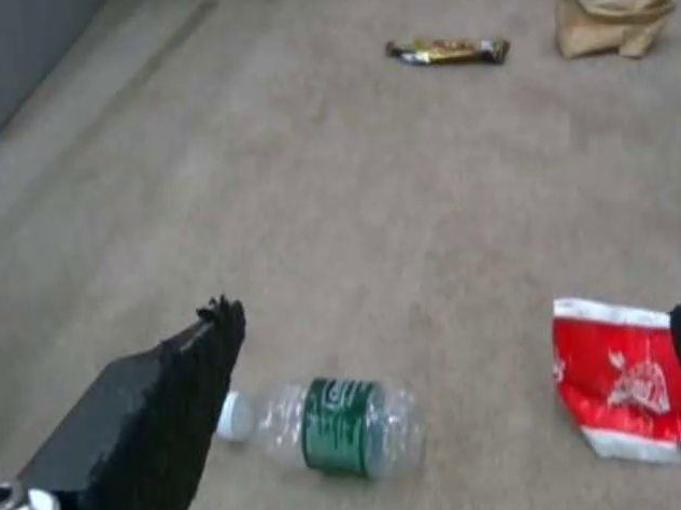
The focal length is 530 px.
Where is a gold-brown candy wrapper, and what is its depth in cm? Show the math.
Position in the image: (449, 51)
Endpoints: (386, 53), (508, 51)
Size in the image = sqrt((508 - 386)**2 + (53 - 51)**2) = 122 px
Real size ~ 20.2 cm
Distance from the camera = focal length * real size / size in the image = 530 * 20.2 / 122 = 87.8 cm
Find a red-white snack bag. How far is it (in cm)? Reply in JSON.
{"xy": [626, 378], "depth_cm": 42.4}
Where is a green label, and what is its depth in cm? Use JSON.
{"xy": [323, 429], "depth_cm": 41.4}
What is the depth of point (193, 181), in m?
0.716
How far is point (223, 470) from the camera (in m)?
0.462
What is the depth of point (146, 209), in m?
0.688
